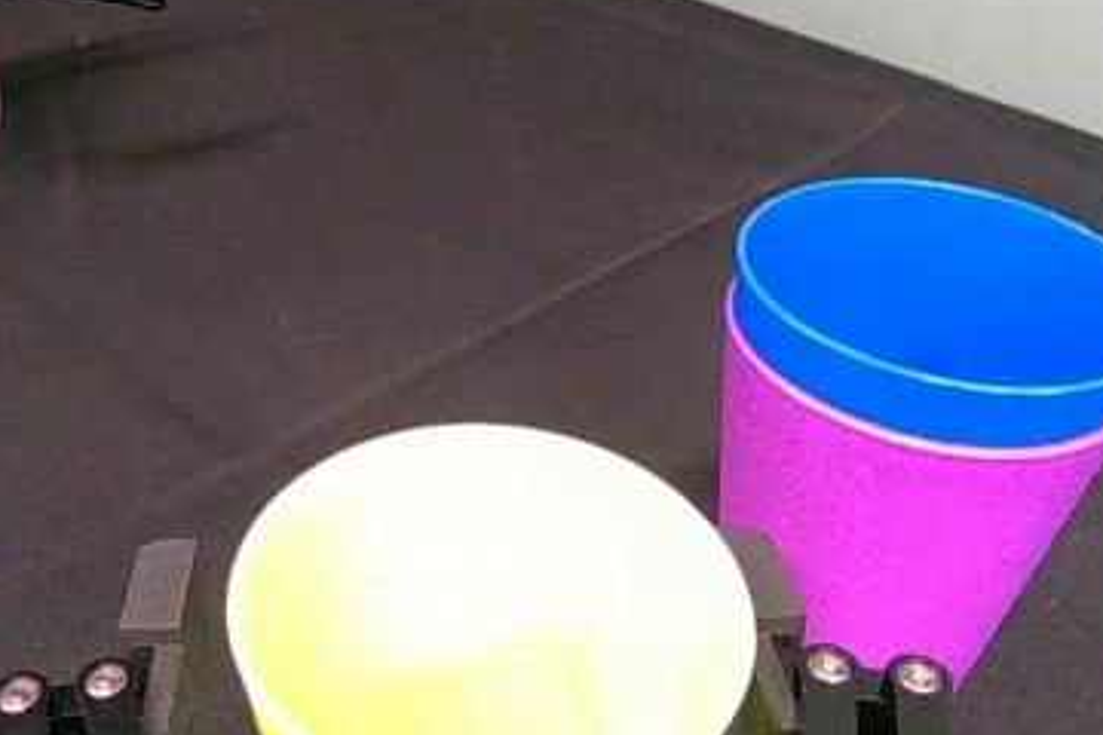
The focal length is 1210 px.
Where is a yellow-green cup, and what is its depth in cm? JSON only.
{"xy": [488, 610], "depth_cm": 18.6}
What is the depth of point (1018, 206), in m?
0.204
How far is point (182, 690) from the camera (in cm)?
16.1
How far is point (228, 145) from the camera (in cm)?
43.5
